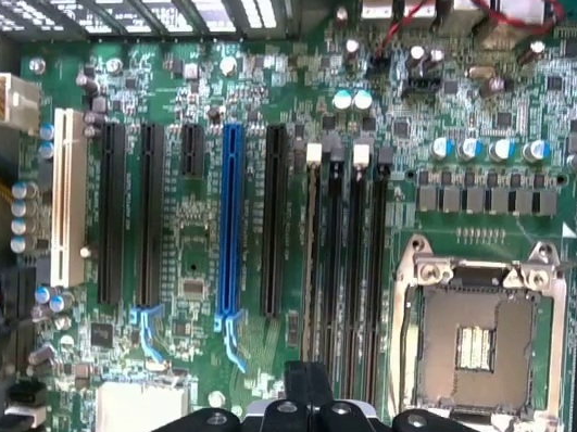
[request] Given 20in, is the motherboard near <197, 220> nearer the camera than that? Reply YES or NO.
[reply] YES.
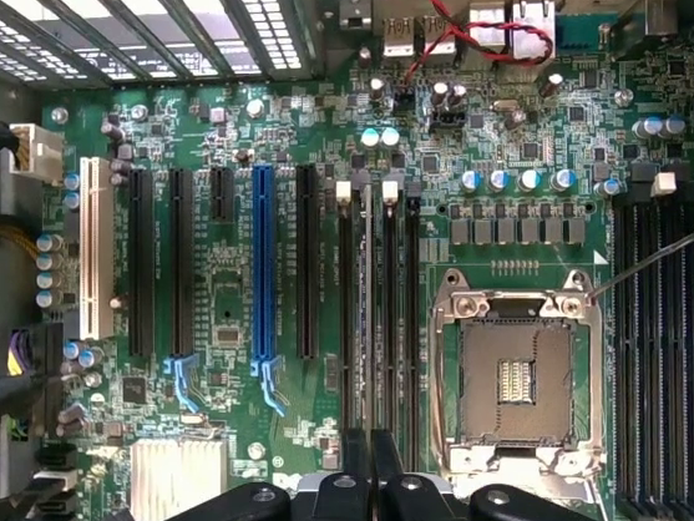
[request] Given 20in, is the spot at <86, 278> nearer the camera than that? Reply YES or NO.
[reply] YES.
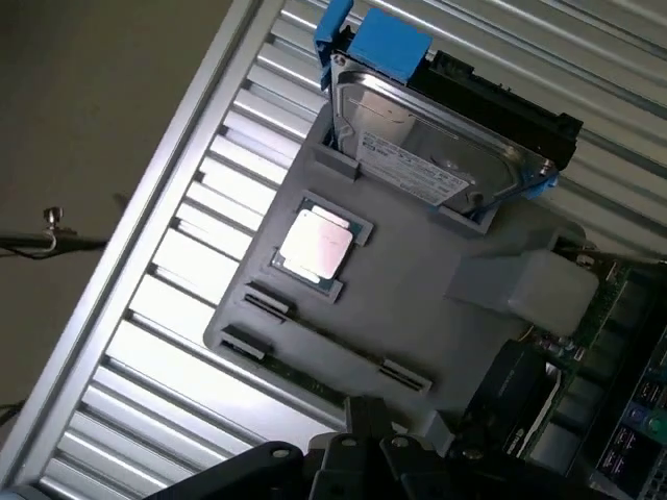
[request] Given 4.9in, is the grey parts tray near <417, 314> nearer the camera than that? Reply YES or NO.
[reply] NO.
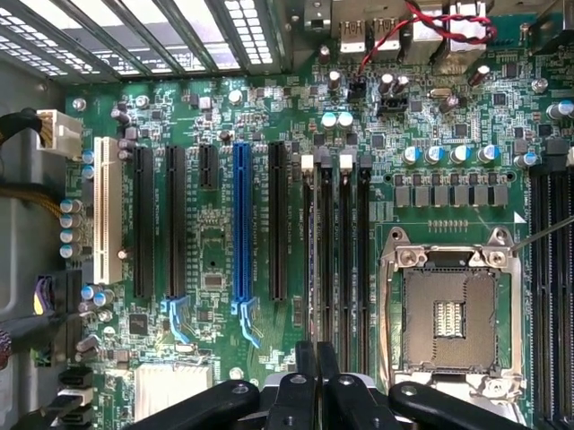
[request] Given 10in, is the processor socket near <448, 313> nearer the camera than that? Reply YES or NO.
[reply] YES.
